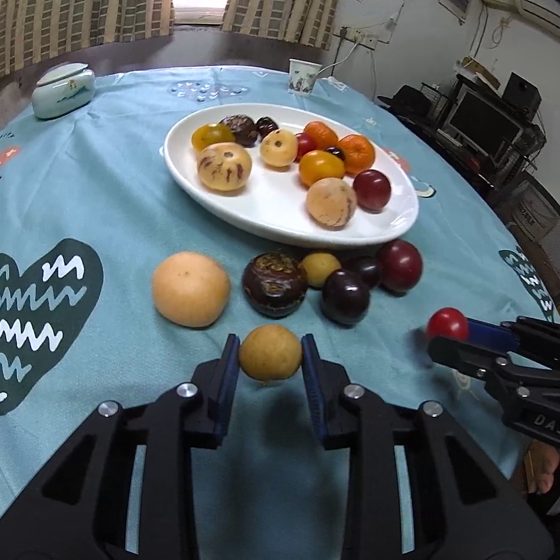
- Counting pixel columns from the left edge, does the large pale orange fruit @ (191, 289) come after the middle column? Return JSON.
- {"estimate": "no"}
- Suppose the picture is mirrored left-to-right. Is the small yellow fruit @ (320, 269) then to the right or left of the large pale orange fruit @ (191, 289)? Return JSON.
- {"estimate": "left"}
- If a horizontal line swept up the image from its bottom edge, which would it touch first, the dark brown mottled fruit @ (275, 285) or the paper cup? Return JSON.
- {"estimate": "the dark brown mottled fruit"}
